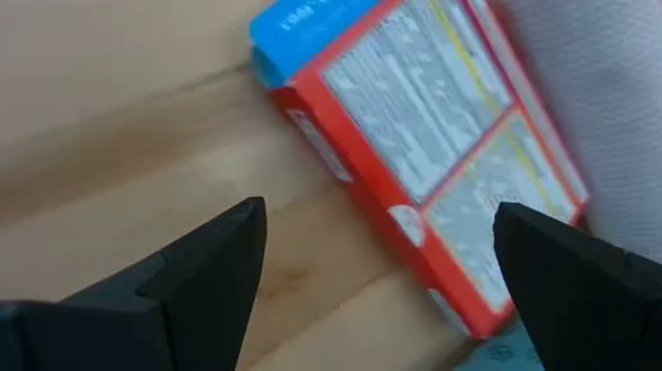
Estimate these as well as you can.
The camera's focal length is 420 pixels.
Direction to move the gripper sideways, toward the small red-and-blue box at pixel column 423, row 152: right.
The way the small red-and-blue box at pixel column 423, row 152 must go, vertically in the frame, to land at the white roll at pixel column 609, row 75 is up.
In the image, the white roll at pixel column 609, row 75 is, relative to the small red-and-blue box at pixel column 423, row 152, on the right.
